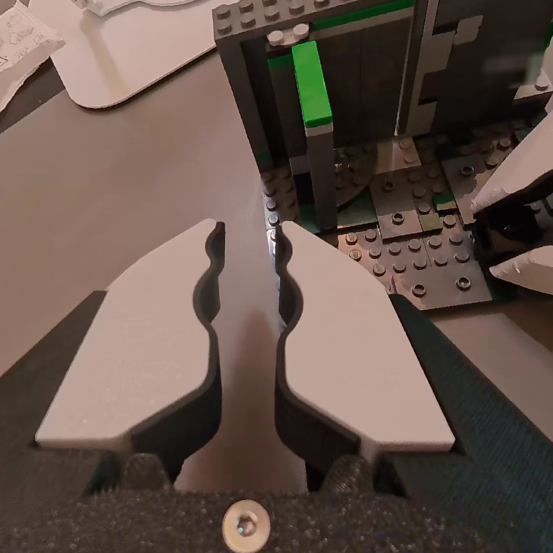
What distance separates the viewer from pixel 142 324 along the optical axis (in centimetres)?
8.3

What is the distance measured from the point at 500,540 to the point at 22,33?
0.353 meters

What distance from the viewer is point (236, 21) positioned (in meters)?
0.127

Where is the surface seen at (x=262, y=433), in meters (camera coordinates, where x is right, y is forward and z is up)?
(-0.006, 0.154, -0.059)

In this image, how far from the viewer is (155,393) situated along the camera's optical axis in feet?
0.229

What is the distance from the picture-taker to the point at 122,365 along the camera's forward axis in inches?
2.91

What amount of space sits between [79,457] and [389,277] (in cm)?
13.1

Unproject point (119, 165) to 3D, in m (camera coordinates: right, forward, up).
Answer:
(-0.089, 0.213, 0.062)

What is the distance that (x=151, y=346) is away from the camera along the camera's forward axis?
79mm

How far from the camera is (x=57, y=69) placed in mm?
246

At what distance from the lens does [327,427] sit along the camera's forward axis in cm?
6.9

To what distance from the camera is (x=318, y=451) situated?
7.3cm

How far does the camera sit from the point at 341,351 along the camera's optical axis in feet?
0.266

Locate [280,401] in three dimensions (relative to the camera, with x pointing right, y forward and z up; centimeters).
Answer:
(0.0, 7.5, -2.3)
